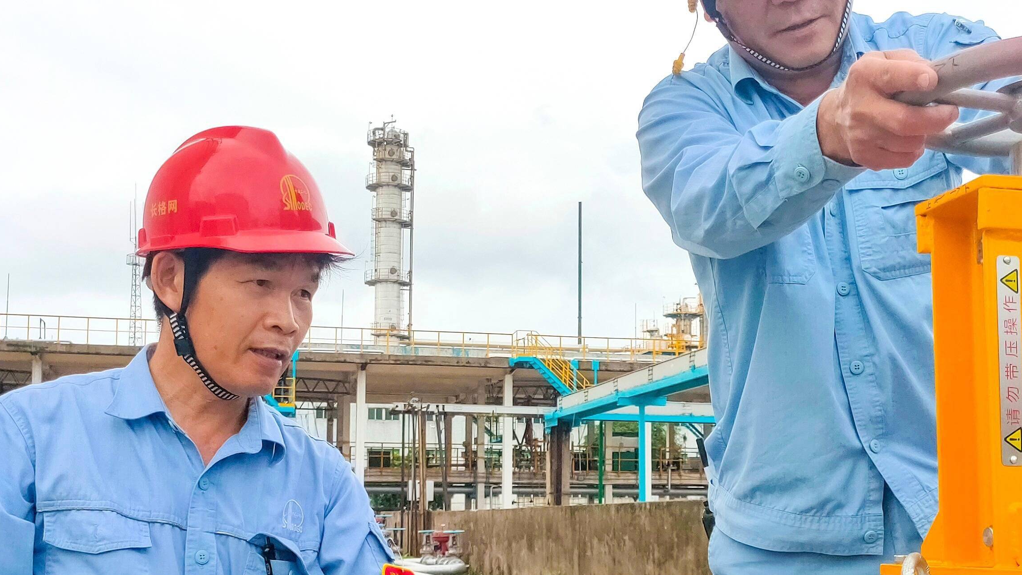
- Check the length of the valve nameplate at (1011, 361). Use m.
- 0.16 meters
